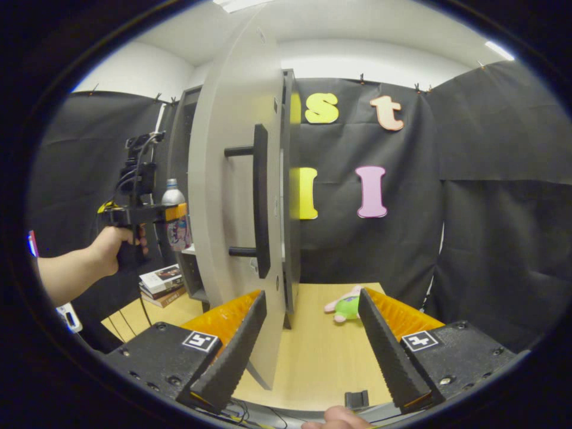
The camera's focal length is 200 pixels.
**I want to know how far the small plush toy is from the camera. Not visible? Then just say "missing".**
The photo places the small plush toy at a depth of 55.1 centimeters.

**Compare the depth of the pale wooden table located at (321, 357) and pixel (353, 270); which is closer to the camera? Not visible? Then just say "missing".**
When the pale wooden table located at (321, 357) and pixel (353, 270) are compared by distance to the camera, the closer is the pale wooden table located at (321, 357).

**Could you estimate how far pixel (350, 136) is from the camera?**
Along the camera's viewing axis, pixel (350, 136) is 83.4 centimeters out.

